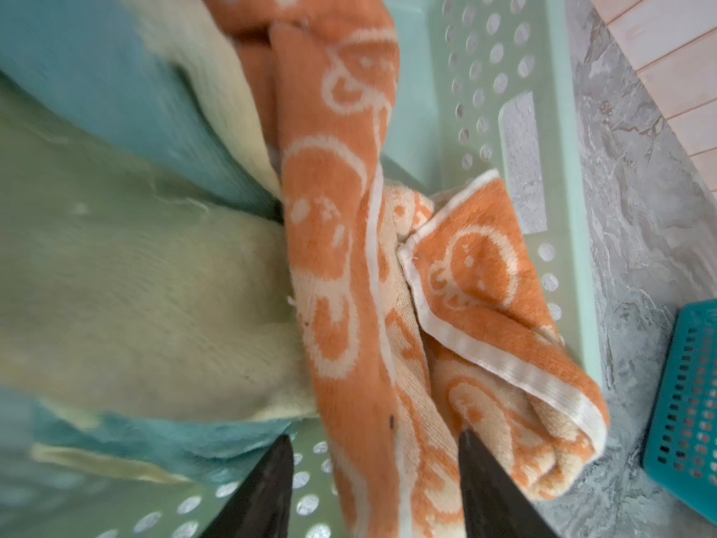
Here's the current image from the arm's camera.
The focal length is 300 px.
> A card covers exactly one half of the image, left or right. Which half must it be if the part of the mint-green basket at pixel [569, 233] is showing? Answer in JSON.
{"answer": "left"}
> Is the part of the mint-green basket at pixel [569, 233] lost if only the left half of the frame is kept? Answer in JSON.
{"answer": "yes"}
